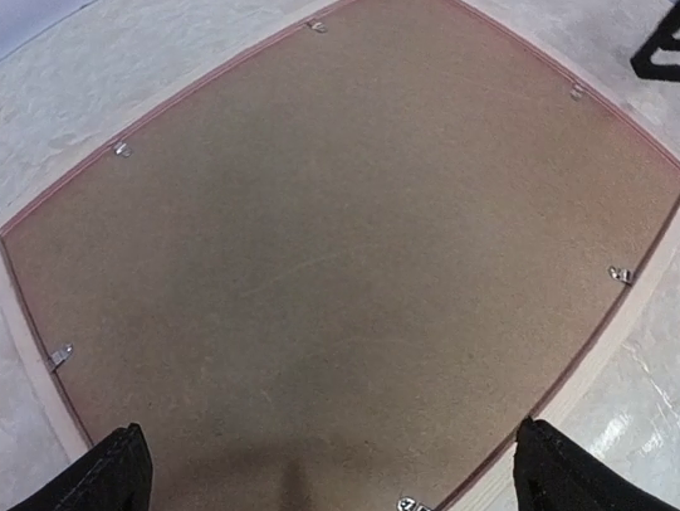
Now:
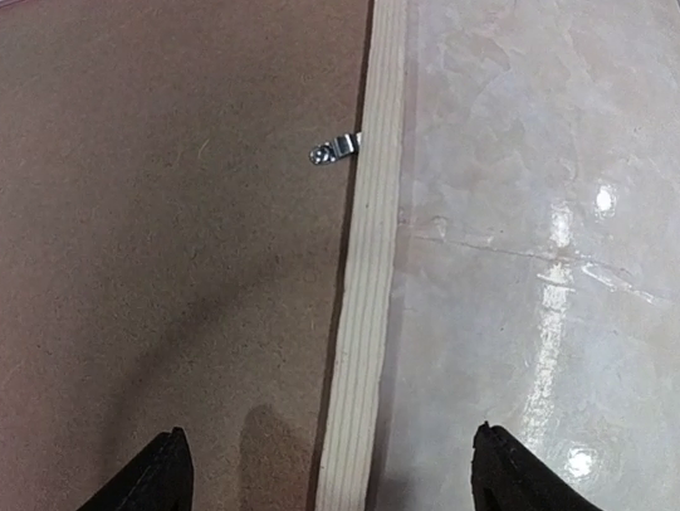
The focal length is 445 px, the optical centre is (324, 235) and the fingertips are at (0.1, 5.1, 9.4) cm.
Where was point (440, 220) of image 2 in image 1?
[637, 345]
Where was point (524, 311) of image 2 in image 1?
[643, 419]
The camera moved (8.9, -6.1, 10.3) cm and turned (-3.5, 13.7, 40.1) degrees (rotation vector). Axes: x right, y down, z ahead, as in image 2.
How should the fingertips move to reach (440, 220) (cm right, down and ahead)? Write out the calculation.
In image 1: (637, 345)
Lens distortion: too large to triangulate
Depth ≈ 15.3 cm
Right of the camera = (x - centre x) · depth / focal length = (440 - 324) · 15.3 / 445 = 4.0 cm
Down from the camera = (y - centre y) · depth / focal length = (220 - 235) · 15.3 / 445 = -0.5 cm
Offset = (right, down, depth) - fingertips = (4.0, -0.5, 15.3) - (0.1, 5.1, 9.4) = (3.9, -5.6, 5.9) cm
Would closing now pinch that exact spot? no
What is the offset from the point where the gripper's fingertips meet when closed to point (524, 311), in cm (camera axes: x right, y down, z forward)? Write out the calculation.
In image 1: (643, 419)
Lens distortion: too large to triangulate
Depth ≈ 13.9 cm
Right of the camera ≈ 6.8 cm
Down from the camera ≈ 2.6 cm
Offset = (right, down, depth) - fingertips = (6.8, 2.6, 13.9) - (0.1, 5.1, 9.4) = (6.7, -2.5, 4.5) cm
Would closing now pinch that exact spot? no
